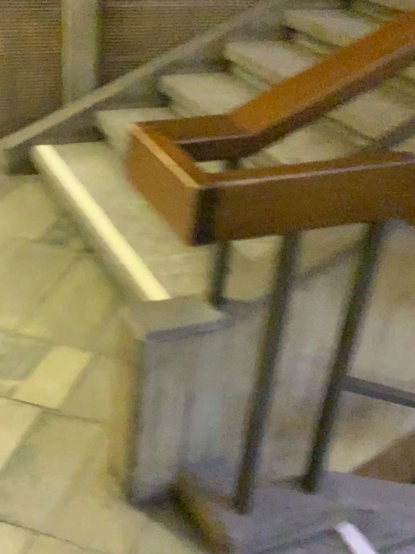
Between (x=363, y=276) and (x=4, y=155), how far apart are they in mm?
2387

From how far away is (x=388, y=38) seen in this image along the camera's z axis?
5.03 feet

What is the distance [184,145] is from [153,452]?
2.52 feet

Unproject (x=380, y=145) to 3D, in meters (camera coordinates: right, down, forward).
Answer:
(0.40, -0.31, 1.76)

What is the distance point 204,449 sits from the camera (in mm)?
1812

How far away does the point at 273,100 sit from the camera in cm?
147

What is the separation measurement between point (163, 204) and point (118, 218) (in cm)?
148

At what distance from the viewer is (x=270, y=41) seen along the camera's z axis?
3680 mm

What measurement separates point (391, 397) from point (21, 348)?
3.68 feet

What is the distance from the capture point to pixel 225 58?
11.9 feet

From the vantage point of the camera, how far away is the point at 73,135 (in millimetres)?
3584

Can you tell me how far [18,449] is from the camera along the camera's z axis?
6.30ft

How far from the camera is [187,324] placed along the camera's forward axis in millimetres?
1615

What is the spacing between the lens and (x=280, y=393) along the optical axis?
1.89m

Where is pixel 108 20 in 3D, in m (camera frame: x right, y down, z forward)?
(-0.48, -1.22, 3.53)

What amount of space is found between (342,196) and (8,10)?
2491mm

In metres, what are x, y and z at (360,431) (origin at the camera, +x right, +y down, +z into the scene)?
(0.42, 0.42, 2.05)
